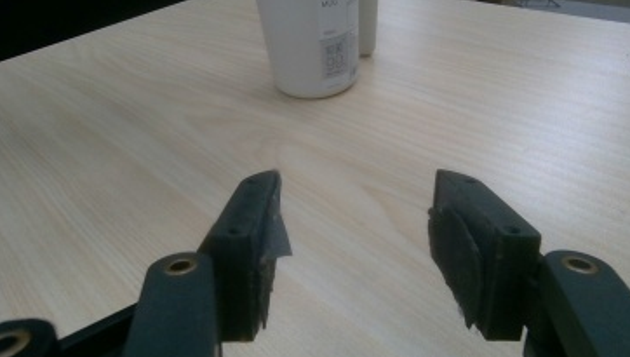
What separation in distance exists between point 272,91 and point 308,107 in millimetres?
42

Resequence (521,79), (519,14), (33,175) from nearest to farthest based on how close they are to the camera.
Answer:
(33,175), (521,79), (519,14)

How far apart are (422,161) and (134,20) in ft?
1.417

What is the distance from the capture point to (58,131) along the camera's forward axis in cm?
29.0

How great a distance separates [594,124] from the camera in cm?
23.8

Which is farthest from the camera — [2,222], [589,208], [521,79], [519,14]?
[519,14]

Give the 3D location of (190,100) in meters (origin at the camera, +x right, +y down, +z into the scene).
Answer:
(-0.100, -0.063, 0.307)

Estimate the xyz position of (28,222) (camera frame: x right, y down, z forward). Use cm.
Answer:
(-16.2, 2.5, 21.7)

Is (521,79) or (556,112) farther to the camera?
(521,79)

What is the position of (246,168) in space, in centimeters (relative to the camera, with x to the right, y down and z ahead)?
(-4.2, -0.7, 23.5)

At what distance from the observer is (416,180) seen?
21.4 centimetres

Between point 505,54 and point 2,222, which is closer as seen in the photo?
point 2,222

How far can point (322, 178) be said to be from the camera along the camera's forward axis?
0.728 feet

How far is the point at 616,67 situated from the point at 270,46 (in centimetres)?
27.1

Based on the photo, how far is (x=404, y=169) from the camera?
0.222m

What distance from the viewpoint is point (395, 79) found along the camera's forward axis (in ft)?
1.002

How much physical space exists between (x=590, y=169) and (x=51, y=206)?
0.312 m

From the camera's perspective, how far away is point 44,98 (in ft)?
1.096

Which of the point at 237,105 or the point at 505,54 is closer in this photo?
the point at 237,105

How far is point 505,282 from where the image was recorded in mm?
71

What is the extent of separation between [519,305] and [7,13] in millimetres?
753

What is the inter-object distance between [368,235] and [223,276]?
122mm

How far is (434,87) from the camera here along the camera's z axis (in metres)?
0.291
